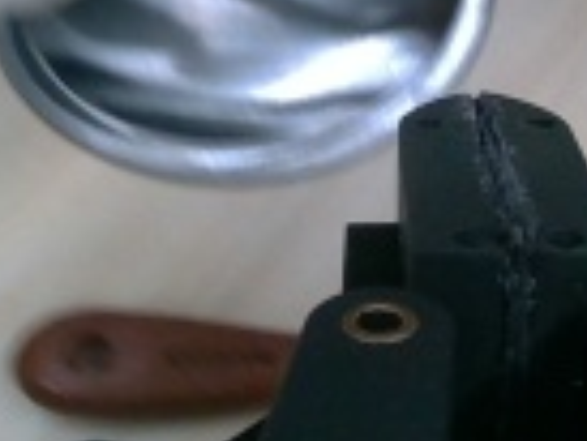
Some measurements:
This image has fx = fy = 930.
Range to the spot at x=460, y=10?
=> Approx. 26.3 centimetres
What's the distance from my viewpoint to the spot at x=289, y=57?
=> Approx. 25.7 centimetres
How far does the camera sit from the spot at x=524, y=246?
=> Approx. 7.7 centimetres
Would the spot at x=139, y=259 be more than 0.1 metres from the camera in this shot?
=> Yep
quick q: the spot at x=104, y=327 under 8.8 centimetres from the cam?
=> Nope
